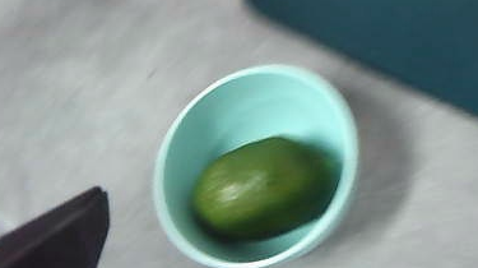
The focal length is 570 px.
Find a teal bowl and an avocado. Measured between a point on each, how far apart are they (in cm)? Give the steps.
Teal bowl: at (263, 102), depth ≈ 37.3 cm
Avocado: at (272, 185), depth ≈ 32.3 cm
Gap across the image ≈ 4.5 cm
Depth gap = 37.3 − 32.3 = 5.0 cm
Total distance = √(gap across the image² + depth gap²) = √(4.5² + 5.0²) = 6.7 cm
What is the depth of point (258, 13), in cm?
44.3
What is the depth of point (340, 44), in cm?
40.8
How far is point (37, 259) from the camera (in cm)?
9.7
